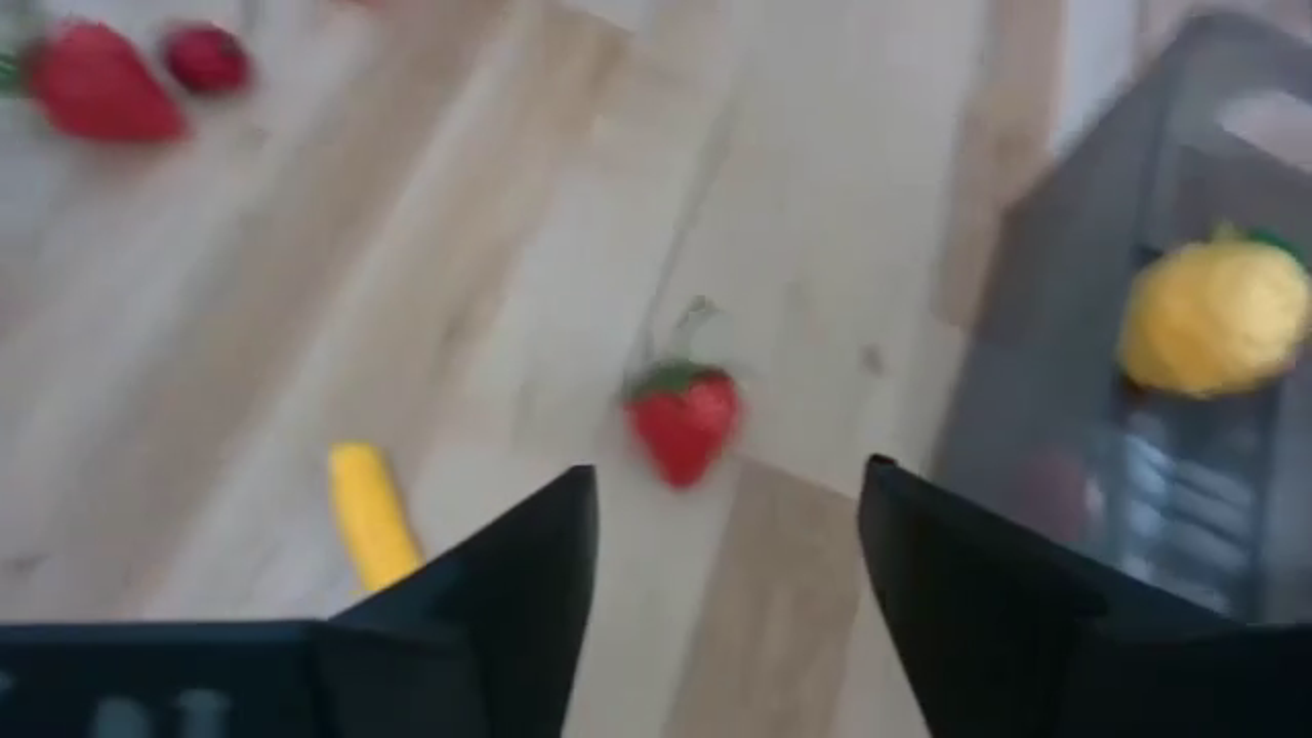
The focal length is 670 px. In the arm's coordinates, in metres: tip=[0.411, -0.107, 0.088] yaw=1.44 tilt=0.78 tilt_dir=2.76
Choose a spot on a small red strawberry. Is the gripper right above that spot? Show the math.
Small red strawberry: at (208, 60)
Spot straight below the gripper: (625, 561)
Gap right in the image ≈ -0.137 m
Gap up in the image ≈ 0.143 m
Image right, in the arm's axes = (cos(yaw), sin(yaw)) = (cos(1.44), sin(1.44)) = (0.130, 0.991)
Image up, in the arm's axes = (-sin(yaw), cos(yaw)) = (-0.991, 0.130)
Move = gap right * image right + gap up * image up = -0.137 * (0.130, 0.991) + 0.143 * (-0.991, 0.130) = (-0.160, -0.117) m
Target = tip + move = (0.411, -0.107) + (-0.160, -0.117) = (0.251, -0.224) m
Distance to move = sqrt((-0.160)^2 + (-0.117)^2) = 0.198 m
Lined up (within 0.02 m)? 0.198 >= 0.02, so no
